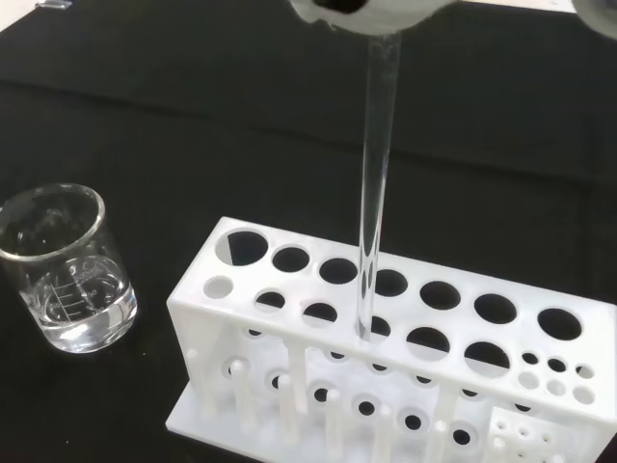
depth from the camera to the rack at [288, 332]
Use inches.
Estimated at 11.9 inches.
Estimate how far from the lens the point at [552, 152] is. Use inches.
Depth: 21.4 inches.
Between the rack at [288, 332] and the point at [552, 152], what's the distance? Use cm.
It's about 35.7 centimetres.
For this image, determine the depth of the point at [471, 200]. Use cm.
About 50.1 centimetres.
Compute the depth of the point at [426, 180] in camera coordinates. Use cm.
I'd estimate 52.0 centimetres.
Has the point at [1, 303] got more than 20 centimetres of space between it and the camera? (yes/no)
yes
